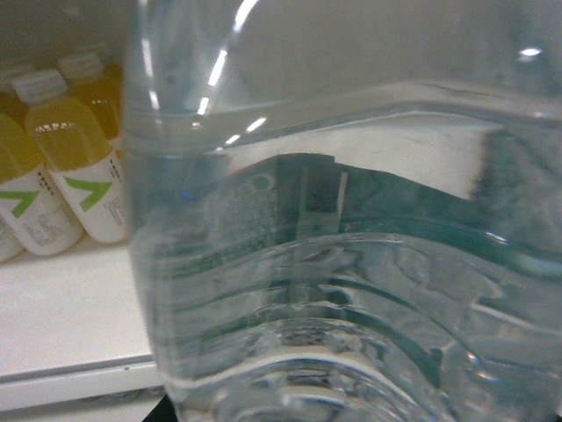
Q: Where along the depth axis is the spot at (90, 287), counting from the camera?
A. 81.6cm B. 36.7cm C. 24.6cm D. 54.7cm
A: B
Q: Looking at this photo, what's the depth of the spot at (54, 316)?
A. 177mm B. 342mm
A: B
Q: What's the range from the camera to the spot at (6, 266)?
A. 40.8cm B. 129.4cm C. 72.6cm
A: A
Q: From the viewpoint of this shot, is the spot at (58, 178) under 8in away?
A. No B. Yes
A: A
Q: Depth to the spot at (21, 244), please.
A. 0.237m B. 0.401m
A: B
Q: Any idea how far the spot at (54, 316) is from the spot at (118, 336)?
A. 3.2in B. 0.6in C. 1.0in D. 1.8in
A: A
